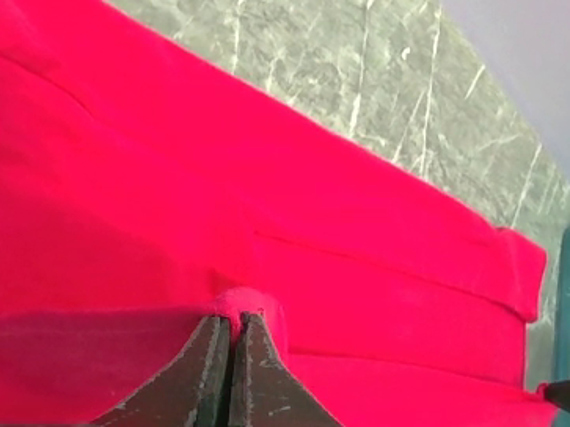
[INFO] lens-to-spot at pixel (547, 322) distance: 71.5 centimetres
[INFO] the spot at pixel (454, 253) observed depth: 56.2 centimetres
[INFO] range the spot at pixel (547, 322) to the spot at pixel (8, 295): 62.1 centimetres
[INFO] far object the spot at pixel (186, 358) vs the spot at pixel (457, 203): The spot at pixel (457, 203)
